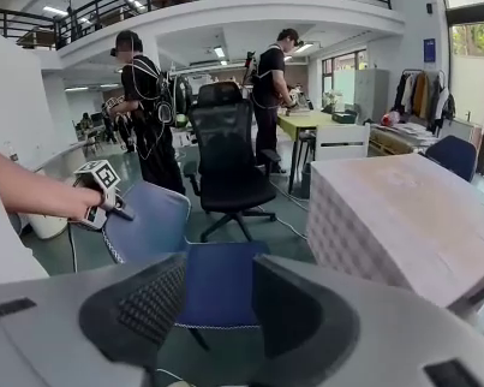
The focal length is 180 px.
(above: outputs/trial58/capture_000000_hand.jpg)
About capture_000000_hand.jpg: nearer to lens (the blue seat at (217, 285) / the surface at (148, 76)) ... the blue seat at (217, 285)
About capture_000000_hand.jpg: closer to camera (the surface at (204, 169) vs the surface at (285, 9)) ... the surface at (204, 169)
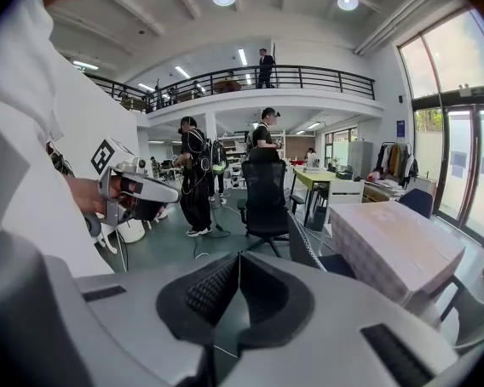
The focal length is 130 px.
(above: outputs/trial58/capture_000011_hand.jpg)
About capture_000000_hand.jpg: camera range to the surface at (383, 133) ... 2.72 m
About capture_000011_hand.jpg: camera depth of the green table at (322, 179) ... 1.56 m
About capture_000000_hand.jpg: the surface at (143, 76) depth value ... 1.04 m
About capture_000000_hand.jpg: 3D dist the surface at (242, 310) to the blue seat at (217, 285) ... 0.14 m
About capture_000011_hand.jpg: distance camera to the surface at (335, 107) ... 2.71 m
